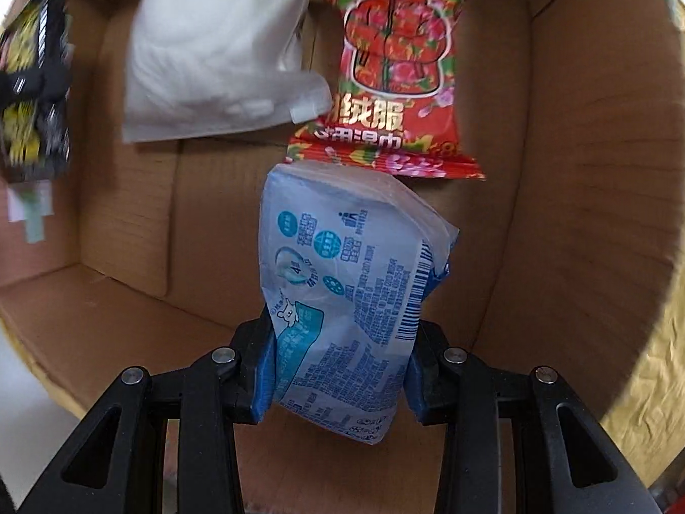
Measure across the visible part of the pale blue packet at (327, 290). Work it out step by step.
Physical size: about 4.7 cm
Opposite edges: (260, 265), (417, 324)
Size in the image = sqrt((417 - 260)^2 + (324 - 265)^2) = 168 px
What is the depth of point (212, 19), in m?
0.119
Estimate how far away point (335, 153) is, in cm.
14.0
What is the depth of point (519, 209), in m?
0.152
